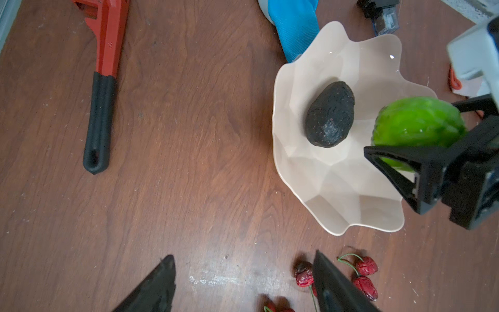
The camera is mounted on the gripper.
[request] Taking the top-left corner as the origin, which would have the minimum y pixel coordinate, the blue glove or the dark bumpy avocado?
[reply] The blue glove.
[request] In photo terms, if a rope tied to the dark bumpy avocado is pulled rightwards, does the dark bumpy avocado move away from the centre or toward the centre?
[reply] Away from the centre.
[request] Would a rule saying the gripper must be to the left of the dark bumpy avocado, in the camera's view, be satisfied?
[reply] Yes.
